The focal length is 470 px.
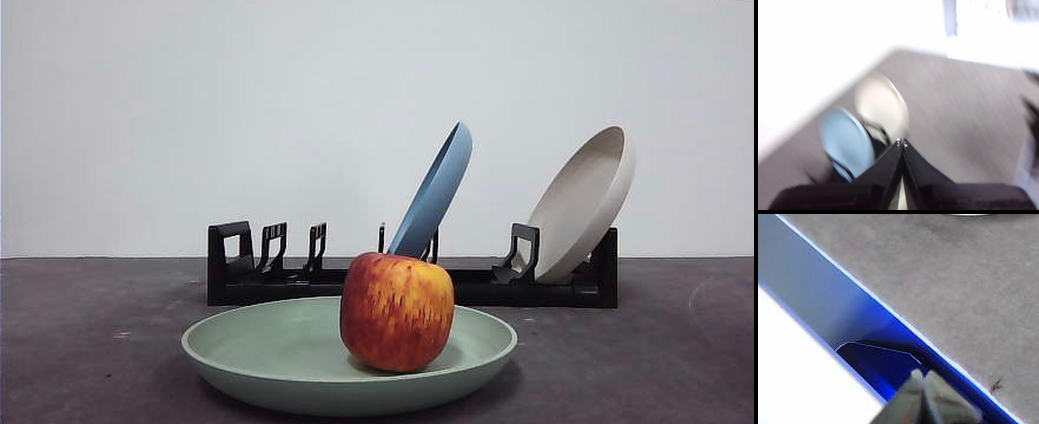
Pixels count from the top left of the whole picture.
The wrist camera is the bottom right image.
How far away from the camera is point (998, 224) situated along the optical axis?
0.330m

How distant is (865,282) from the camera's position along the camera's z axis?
0.350 metres

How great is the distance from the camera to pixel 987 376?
310 millimetres

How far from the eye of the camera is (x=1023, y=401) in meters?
0.300

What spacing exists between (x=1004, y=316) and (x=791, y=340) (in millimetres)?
158

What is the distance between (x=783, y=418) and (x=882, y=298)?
0.111 meters

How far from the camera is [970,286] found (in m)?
0.326

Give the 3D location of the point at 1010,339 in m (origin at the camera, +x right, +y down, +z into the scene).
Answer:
(0.075, 0.014, 0.310)

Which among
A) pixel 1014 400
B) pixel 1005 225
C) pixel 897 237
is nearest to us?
pixel 1014 400

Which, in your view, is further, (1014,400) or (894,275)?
(894,275)

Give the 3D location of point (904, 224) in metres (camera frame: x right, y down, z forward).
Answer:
(0.004, -0.072, 0.352)

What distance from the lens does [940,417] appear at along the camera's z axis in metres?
0.104

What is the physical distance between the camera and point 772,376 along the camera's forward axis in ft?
1.166

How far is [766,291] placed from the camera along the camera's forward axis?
374 millimetres

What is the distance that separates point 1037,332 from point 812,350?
0.530 feet

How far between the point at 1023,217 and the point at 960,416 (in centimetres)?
25.0

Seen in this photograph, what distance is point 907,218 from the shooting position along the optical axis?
13.85 inches

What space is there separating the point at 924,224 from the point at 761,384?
0.169m

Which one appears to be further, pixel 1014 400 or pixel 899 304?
pixel 899 304

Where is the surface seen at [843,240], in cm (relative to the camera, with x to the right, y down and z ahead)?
(-4.2, -6.1, 36.3)

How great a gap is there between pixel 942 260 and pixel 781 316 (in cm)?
13.1

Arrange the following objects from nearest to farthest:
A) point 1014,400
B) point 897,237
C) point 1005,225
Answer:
point 1014,400 < point 1005,225 < point 897,237
